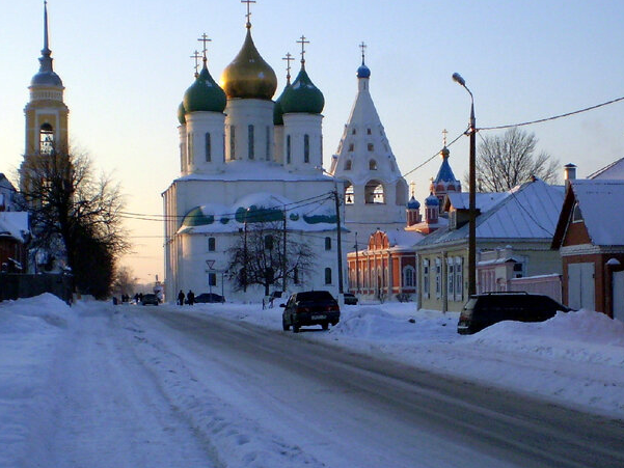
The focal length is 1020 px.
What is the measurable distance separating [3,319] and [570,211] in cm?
1895

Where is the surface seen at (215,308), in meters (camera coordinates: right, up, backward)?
(-6.73, -5.24, -70.89)

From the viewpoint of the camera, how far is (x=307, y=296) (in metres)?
38.8

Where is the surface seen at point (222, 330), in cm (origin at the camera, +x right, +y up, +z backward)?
(-339, -368, -3855)

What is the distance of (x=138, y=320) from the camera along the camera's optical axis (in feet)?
162

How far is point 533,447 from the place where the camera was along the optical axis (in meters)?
10.7

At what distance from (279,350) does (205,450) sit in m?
16.6

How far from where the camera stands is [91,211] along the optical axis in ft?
214

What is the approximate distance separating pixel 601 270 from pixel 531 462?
22.2 metres

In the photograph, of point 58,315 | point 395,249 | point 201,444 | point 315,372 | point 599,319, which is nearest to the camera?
point 201,444

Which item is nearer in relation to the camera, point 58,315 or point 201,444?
point 201,444

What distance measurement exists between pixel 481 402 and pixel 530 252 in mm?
32789

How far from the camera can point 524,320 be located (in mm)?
29721

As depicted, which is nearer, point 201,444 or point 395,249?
point 201,444

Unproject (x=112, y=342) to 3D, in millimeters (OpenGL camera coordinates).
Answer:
(-5825, -3198, -29714)

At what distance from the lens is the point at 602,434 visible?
11.7m

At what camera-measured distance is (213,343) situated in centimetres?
2936

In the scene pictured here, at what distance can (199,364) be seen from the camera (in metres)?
21.5

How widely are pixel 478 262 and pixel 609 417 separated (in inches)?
1343

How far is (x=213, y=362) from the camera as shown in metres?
22.2

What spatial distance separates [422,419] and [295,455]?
351 centimetres

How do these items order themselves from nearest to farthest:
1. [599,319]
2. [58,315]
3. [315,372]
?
[315,372]
[599,319]
[58,315]

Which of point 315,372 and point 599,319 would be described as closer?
point 315,372
